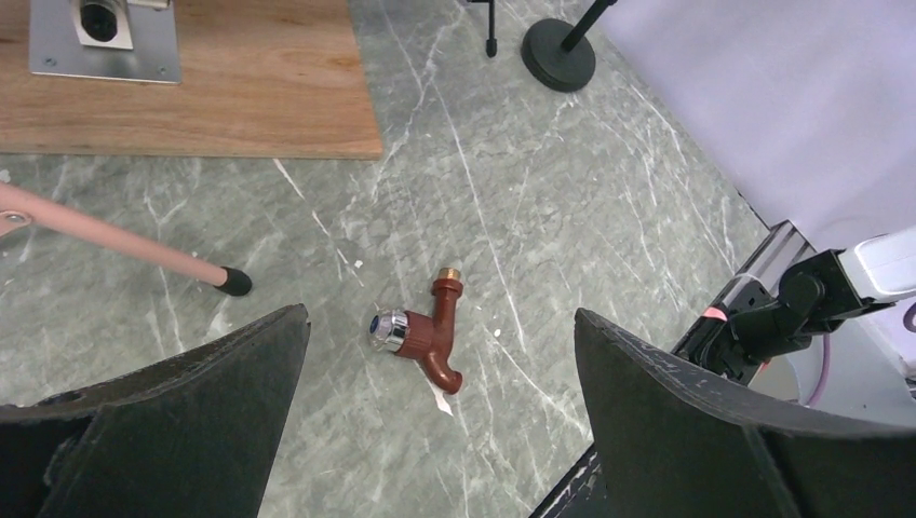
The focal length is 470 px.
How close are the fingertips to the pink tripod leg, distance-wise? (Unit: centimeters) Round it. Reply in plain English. Something like 21 cm.
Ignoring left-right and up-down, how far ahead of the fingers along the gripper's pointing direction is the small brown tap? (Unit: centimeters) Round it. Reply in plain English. Around 11 cm forward.
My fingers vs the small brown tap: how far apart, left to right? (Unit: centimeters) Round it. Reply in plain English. My estimate is 3 cm left.
